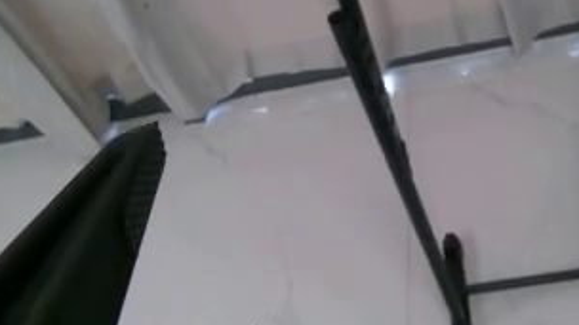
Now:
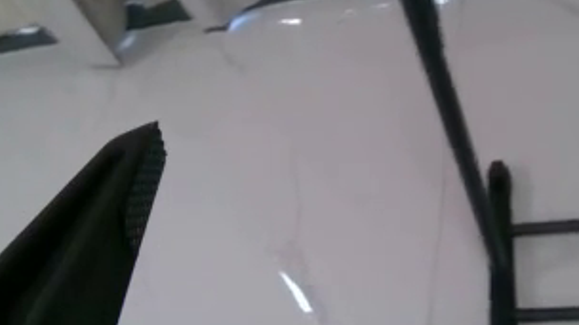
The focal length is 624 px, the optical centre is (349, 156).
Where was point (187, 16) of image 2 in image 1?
[167, 108]
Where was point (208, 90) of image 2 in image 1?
[194, 177]
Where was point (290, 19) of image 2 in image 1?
[259, 108]
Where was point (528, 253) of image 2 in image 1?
[480, 307]
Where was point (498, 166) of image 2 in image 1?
[451, 238]
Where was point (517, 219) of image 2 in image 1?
[469, 281]
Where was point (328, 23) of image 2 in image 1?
[295, 113]
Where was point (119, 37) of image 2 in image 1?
[104, 128]
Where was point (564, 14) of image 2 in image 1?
[492, 103]
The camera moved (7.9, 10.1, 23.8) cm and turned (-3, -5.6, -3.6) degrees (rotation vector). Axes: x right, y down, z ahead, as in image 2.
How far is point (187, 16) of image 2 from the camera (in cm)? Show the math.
In image 1: (167, 108)
Lens distortion: small
Without the rotation = (167, 108) rotated by (3, 5.6, 3.6) degrees = (235, 67)
Disparity in y = 67 - 16 = 51 px
Pixels from centre = 67 - 156 = -89 px
Depth = (focal length · move down - pixels from centre · move ahead) / disparity = (624 · 10.1 - (-89) · 23.8) / 51 = (6302.4 - (-2118.2)) / 51 = 8420.6 / 51 = 165.1 cm
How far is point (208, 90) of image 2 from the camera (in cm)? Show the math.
In image 1: (194, 177)
Lens distortion: small
Without the rotation = (194, 177) rotated by (3, 5.6, 3.6) degrees = (257, 137)
Disparity in x = 257 - 208 = 49 px
Pixels from centre = 257 - 349 = -92 px
Depth = (focal length · move right - pixels from centre · move ahead) / disparity = (624 · 7.9 - (-92) · 23.8) / 49 = (4929.6 - (-2189.6)) / 49 = 7119.2 / 49 = 145.3 cm
